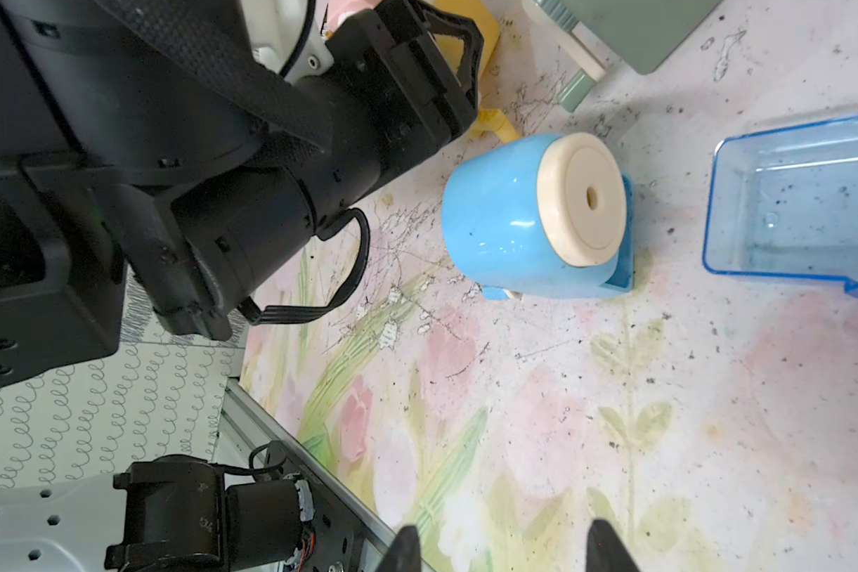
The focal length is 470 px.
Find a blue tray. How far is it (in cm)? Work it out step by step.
Location: (807, 204)
Endpoints: (802, 280), (821, 120)
Size in the image = sqrt((821 - 802)**2 + (280 - 120)**2) = 161 px
Actual size ~ 5.9 cm
Distance = focal length * actual size / size in the image = 470 * 5.9 / 161 = 17.2 cm
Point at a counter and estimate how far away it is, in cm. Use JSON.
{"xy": [849, 451], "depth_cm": 16.4}
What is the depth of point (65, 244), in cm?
14.8
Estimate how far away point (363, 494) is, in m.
0.379
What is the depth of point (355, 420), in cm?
40.5
